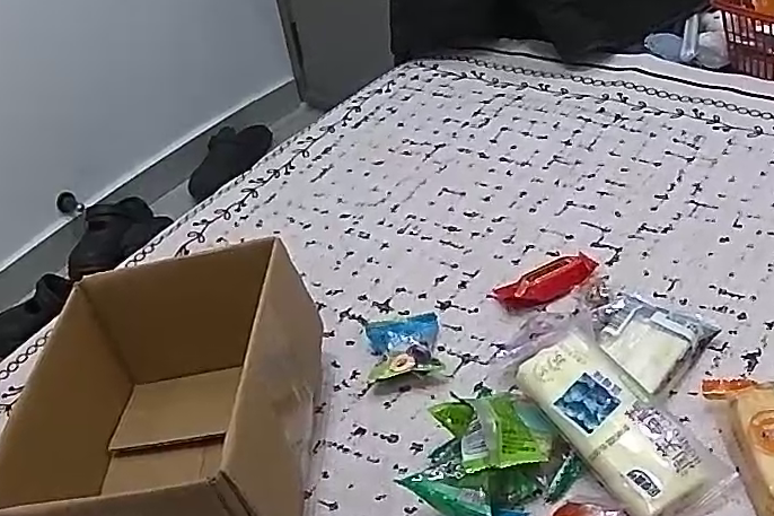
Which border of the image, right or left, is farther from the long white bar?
Left
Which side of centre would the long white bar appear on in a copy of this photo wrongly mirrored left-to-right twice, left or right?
Right
